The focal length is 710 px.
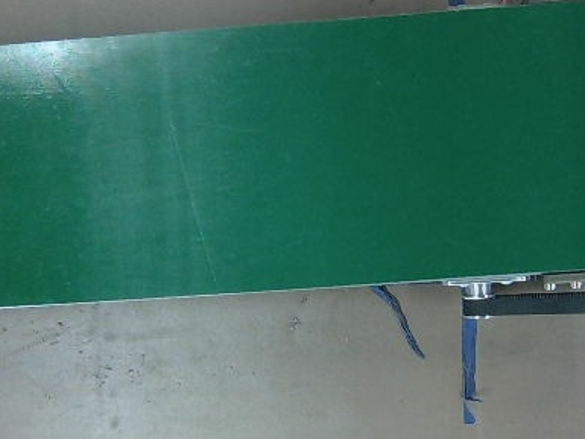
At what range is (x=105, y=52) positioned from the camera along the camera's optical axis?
42.1cm

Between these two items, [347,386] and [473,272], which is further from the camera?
[347,386]

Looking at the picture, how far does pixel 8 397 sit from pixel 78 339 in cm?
6.5

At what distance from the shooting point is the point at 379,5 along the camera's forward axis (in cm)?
47.1

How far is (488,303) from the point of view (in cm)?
41.1

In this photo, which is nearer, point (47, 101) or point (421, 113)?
point (421, 113)

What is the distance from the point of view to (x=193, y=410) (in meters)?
0.488

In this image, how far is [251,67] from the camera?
1.345 feet

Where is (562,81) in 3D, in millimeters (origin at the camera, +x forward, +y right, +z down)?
(387, 150, -77)

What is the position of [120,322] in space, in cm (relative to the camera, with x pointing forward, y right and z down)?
(49.4, -11.7, 7.1)

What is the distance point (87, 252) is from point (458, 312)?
0.236 meters

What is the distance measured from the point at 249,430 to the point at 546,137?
10.79 inches

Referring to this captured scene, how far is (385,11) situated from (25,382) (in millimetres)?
351

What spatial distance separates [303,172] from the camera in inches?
15.99

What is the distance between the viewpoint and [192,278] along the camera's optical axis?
1.355ft

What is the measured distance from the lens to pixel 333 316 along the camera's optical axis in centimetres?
47.5

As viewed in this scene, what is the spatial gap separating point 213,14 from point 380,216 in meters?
0.187

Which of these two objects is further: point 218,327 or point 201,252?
point 218,327

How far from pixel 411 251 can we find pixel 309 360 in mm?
126

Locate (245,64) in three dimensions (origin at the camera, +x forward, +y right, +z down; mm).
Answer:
(410, -26, -87)

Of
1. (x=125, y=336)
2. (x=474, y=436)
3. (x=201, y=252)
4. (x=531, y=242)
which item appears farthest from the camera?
(x=125, y=336)

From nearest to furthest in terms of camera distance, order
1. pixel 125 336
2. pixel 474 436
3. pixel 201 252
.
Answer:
pixel 201 252
pixel 474 436
pixel 125 336

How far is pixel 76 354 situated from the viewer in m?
0.499
